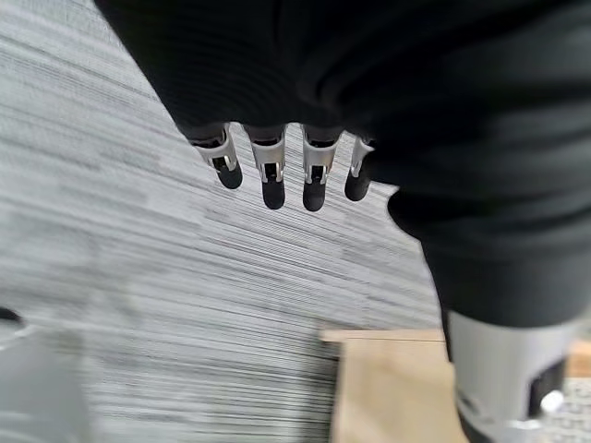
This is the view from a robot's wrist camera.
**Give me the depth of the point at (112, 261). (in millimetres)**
about 509 millimetres

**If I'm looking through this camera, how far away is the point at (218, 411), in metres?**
about 0.534 metres

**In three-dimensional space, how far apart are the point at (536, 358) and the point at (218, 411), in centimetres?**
about 59.0 centimetres

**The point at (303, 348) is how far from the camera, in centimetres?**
about 64.2 centimetres

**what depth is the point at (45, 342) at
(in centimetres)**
about 44.2 centimetres

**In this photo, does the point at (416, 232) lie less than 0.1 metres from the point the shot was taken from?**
yes

